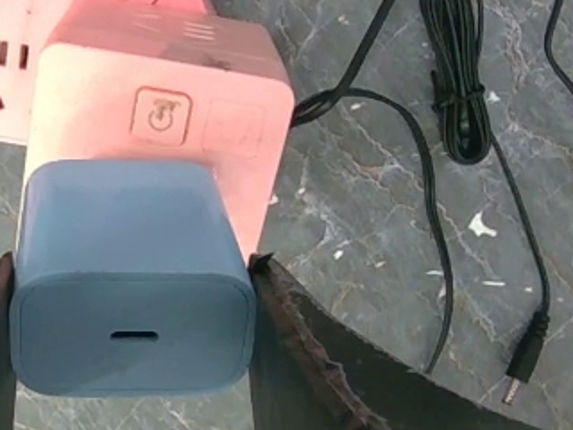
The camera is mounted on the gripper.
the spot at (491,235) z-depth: 297 mm.
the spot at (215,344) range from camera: 135 mm.
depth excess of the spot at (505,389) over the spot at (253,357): 174 mm.
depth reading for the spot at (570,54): 287 mm.
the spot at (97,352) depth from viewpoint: 129 mm.
